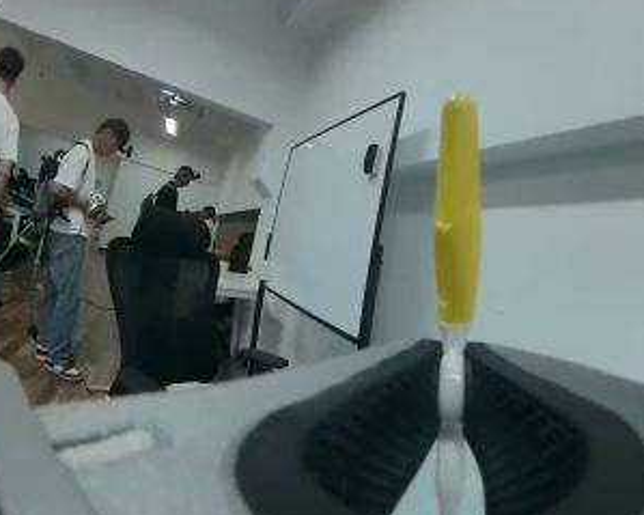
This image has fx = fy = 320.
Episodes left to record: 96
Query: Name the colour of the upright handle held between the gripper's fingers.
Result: Yellow
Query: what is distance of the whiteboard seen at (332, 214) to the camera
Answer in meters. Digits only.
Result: 1.56
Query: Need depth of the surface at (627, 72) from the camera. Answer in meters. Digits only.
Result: 0.48
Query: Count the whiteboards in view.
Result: One whiteboard
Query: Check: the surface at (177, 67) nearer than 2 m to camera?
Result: no
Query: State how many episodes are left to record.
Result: There are 96 episodes left to record.
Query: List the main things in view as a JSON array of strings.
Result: ["whiteboard", "office chair", "people", "desk", "yellow and white tool", "gripper fingers", "ceiling light", "wooden floor"]
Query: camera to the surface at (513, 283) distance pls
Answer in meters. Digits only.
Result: 0.94
